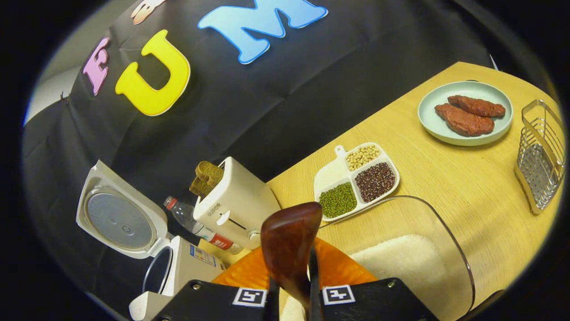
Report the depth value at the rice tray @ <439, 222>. 151 mm
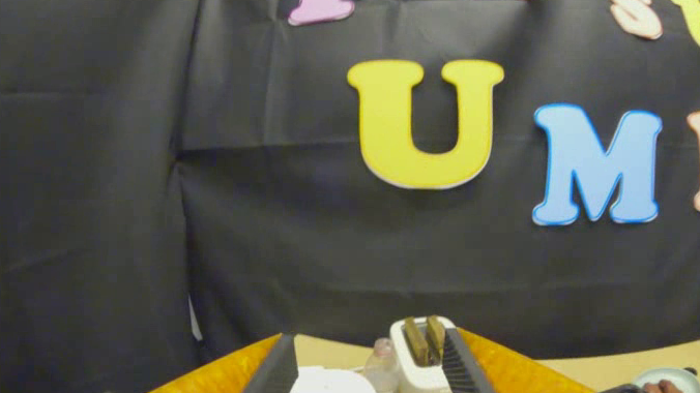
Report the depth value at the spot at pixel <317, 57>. 546 mm
